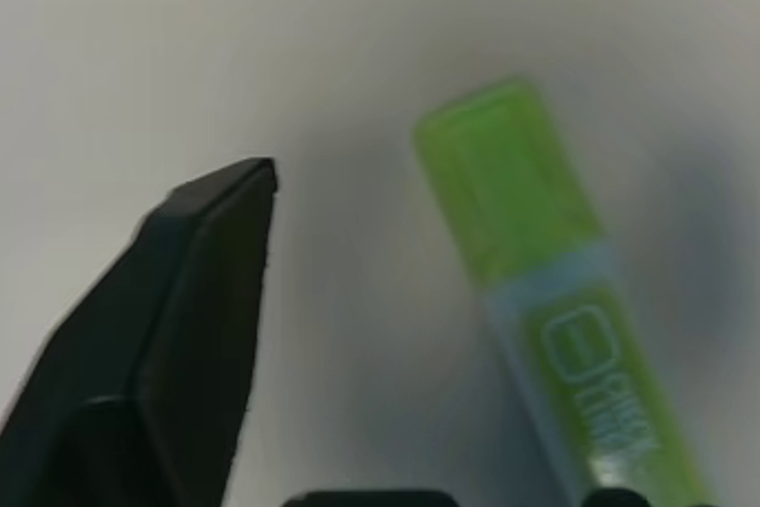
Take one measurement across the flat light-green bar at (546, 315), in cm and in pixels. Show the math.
Real span ≈ 2.3 cm
Edges: (498, 336), (618, 285)
Span in pixels = √((618 − 498)² + (336 − 285)²) = 130 px
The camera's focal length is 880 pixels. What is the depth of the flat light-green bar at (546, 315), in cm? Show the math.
Distance from the camera = focal length × real span / span in pixels = 880 × 2.3 / 130 = 15.6 cm
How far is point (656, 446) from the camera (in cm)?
14.8
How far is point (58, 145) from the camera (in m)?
0.171
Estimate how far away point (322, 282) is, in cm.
16.6
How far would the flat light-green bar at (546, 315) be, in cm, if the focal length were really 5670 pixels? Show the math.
Distance from the camera = focal length × real span / span in pixels = 5670 × 2.3 / 130 = 100.3 cm
